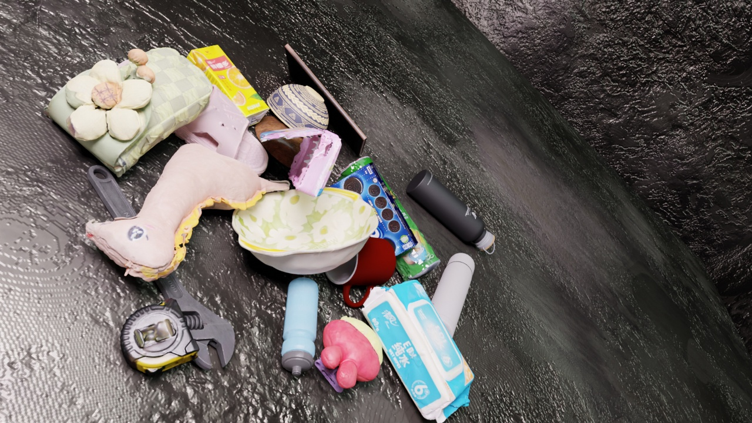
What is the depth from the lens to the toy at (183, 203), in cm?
63.6
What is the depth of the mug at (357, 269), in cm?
79.6
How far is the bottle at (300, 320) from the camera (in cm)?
66.7
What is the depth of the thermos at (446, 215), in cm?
111.9
